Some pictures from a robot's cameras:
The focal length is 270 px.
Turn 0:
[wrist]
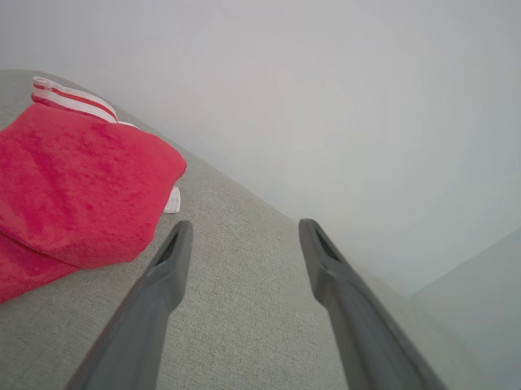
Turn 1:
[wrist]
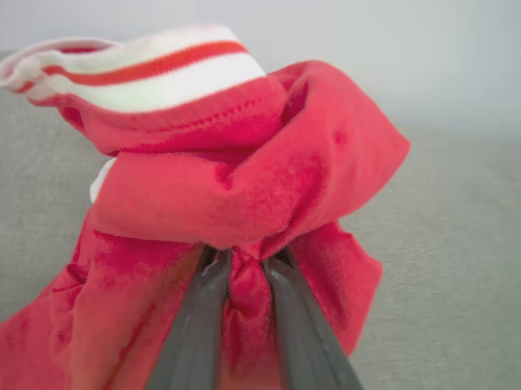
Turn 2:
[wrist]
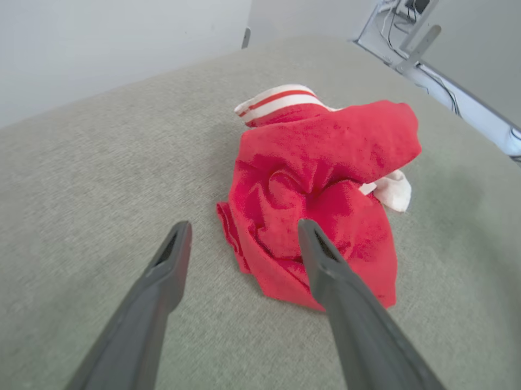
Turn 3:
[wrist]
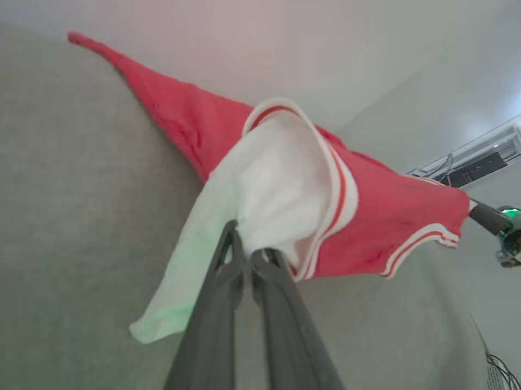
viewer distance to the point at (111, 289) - 0.15 m
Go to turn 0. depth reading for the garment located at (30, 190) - 0.16 m
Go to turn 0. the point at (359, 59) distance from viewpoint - 0.47 m
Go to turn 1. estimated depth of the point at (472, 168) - 0.36 m
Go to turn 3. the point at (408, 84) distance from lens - 0.52 m
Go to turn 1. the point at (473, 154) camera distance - 0.38 m
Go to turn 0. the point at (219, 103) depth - 0.51 m
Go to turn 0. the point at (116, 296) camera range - 0.20 m
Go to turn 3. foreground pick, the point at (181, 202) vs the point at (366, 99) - the point at (181, 202)
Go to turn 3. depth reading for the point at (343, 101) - 0.51 m
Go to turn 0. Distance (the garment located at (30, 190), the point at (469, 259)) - 1.02 m
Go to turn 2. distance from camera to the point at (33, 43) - 0.28 m
